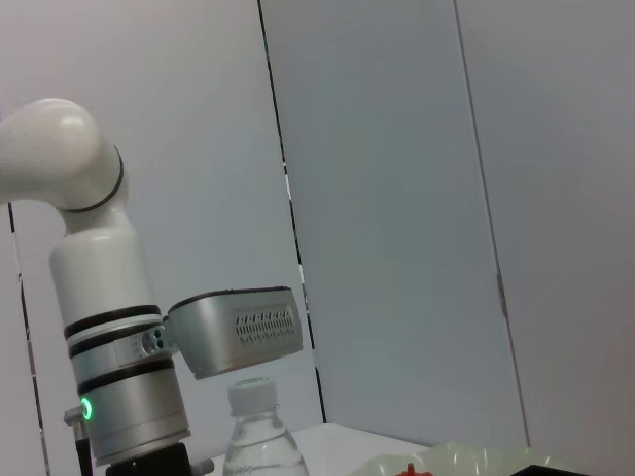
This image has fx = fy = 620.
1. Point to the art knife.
art knife not found
2. At which pixel can you see a bottle, and how far away, in millimeters?
259,439, 365 millimeters
